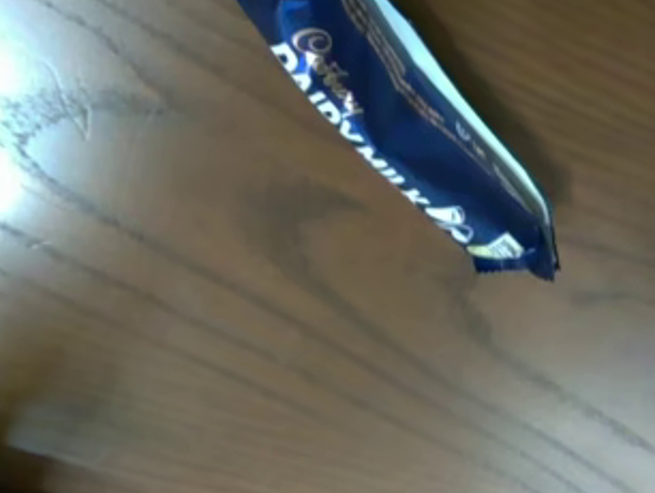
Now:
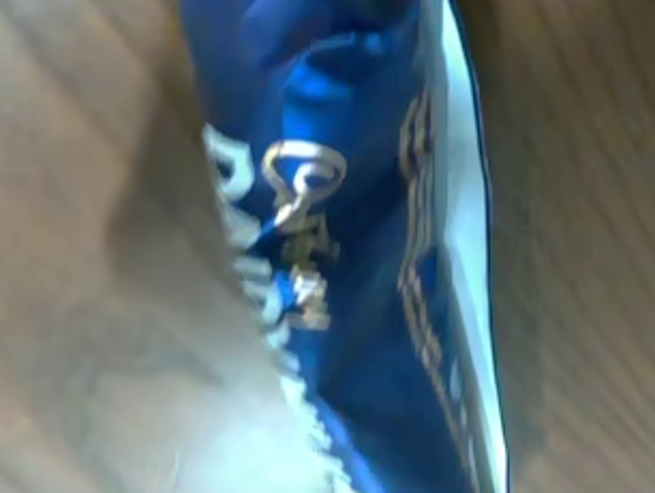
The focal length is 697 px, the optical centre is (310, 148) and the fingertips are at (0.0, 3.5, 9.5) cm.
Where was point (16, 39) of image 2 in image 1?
[190, 61]
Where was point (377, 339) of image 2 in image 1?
[398, 117]
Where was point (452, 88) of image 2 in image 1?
out of view
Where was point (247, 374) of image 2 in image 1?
[372, 194]
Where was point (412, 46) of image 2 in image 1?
out of view
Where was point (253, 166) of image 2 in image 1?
[293, 51]
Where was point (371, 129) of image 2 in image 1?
[328, 13]
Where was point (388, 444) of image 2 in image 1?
[435, 172]
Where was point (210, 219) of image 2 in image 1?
[308, 109]
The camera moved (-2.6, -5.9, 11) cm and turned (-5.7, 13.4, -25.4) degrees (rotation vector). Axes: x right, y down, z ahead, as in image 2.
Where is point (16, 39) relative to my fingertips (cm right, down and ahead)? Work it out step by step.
Match in image 1: (190, 61)
Lens distortion: small
With the camera's turn undone = (190, 61) rotated by (5.7, -13.4, 25.4) degrees = (84, -101)
Parallax in y = -101 - 39 = -140 px
Pixels from centre = -101 - 148 = -249 px
Depth = (focal length × move down - pixels from centre × move ahead) / parallax = (697 × (-5.9) - (-249) × 11) / (-140) = (-4112.3 - (-2739)) / (-140) = -1373.3 / (-140) = 9.8 cm
Right of the camera = (x - centre x) × depth / focal length = (16 - 310) × 9.8 / 697 = -4.1 cm
Down from the camera = (y - centre y) × depth / focal length = (39 - 148) × 9.8 / 697 = -1.5 cm
From the fingertips = (right, down, depth) - fingertips = (-4.1, -1.5, 9.8) - (0.0, 3.5, 9.5) = (-4.1, -5.0, 0.3) cm
If I closed now, would that point be between the fingertips? no
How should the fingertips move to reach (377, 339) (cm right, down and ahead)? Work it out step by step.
Match in image 1: (398, 117)
Lens distortion: small
With the camera's turn undone = (398, 117) rotated by (5.7, -13.4, 25.4) degrees = (260, 55)
Parallax in y = 55 - 339 = -284 px
Pixels from centre = 55 - 148 = -93 px
Depth = (focal length × move down - pixels from centre × move ahead) / parallax = (697 × (-5.9) - (-93) × 11) / (-284) = (-4112.3 - (-1023)) / (-284) = -3089.3 / (-284) = 10.9 cm
Right of the camera = (x - centre x) × depth / focal length = (377 - 310) × 10.9 / 697 = 1.0 cm
Down from the camera = (y - centre y) × depth / focal length = (339 - 148) × 10.9 / 697 = 3.0 cm
From the fingertips = (right, down, depth) - fingertips = (1.0, 3.0, 10.9) - (0.0, 3.5, 9.5) = (1.0, -0.5, 1.4) cm
If I closed now, would that point be between the fingertips? no
